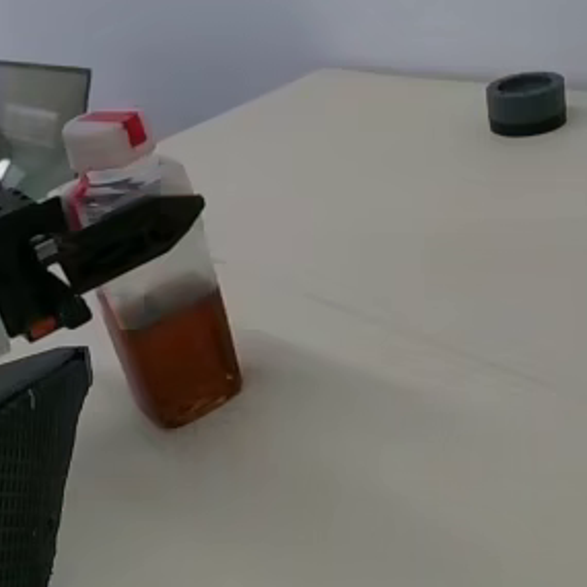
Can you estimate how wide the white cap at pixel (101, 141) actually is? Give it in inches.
1.0 inches
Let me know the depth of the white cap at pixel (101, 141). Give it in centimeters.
37.3 centimeters
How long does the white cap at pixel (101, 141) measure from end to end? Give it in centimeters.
3.8 centimeters
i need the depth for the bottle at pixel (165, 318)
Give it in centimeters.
40.3 centimeters
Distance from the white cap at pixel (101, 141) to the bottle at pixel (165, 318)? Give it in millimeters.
91 millimeters
